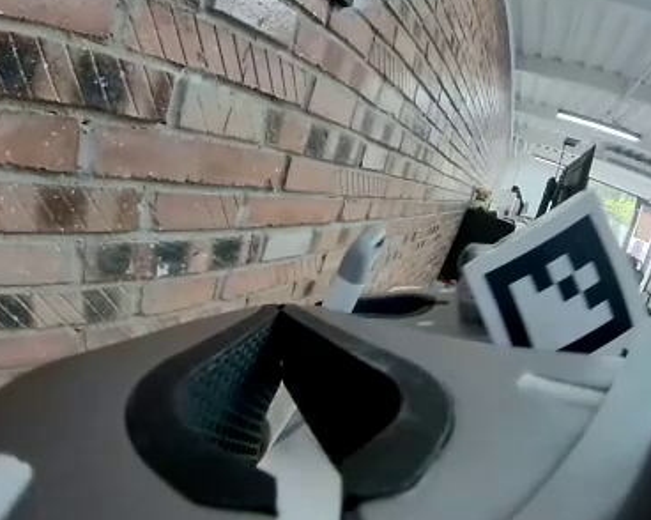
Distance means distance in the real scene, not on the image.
The distance separating pixel 200,147 and pixel 32,163 is roughly 16 centimeters.
The image puts pixel 211,367 at a depth of 7 centimeters.
The estimated depth of pixel 200,147 from the camera is 24 centimeters.
Taking depth into account, pixel 266,186 and pixel 211,367 are 31 centimeters apart.
